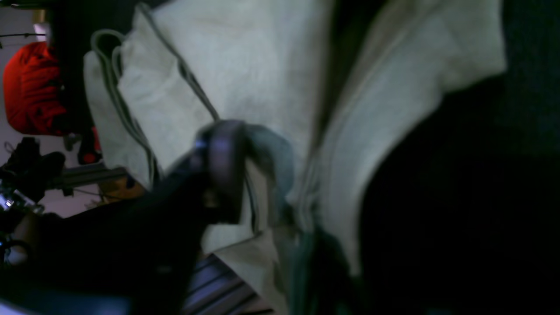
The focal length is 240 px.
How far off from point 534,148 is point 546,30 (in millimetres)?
27

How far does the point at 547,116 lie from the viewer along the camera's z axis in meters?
0.06

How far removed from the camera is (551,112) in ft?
0.18

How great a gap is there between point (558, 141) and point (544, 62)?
0.02 meters

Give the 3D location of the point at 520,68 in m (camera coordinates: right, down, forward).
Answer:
(0.059, -0.022, 0.058)

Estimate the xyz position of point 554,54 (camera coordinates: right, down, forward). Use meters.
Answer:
(0.063, -0.024, 0.054)

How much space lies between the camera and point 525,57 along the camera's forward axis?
5.7cm

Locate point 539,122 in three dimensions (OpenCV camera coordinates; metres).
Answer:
(0.063, -0.009, 0.057)

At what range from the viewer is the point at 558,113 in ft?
0.18

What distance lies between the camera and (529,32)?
2.19 inches

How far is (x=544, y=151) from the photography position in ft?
0.19

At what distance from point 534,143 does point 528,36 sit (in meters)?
0.03

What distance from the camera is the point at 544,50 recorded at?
0.05 meters

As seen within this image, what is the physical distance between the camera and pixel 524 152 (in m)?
0.06

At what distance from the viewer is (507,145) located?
2.47 inches
